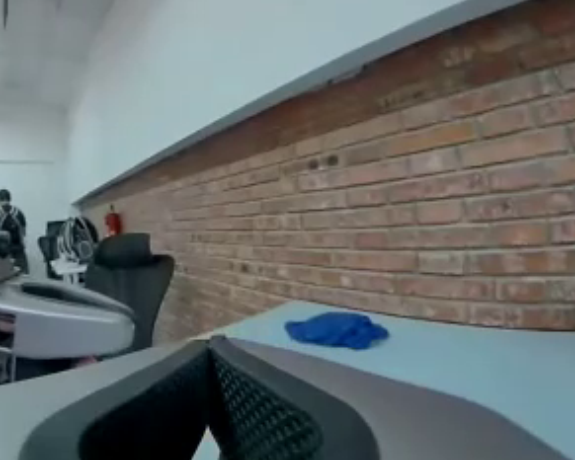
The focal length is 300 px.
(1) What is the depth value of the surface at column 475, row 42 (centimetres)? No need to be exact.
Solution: around 57 centimetres
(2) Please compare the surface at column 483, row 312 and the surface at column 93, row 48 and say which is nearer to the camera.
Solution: the surface at column 483, row 312
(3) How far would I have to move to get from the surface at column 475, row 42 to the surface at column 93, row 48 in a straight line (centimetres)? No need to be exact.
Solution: around 316 centimetres
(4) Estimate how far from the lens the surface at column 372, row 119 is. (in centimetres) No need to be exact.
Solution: around 78 centimetres
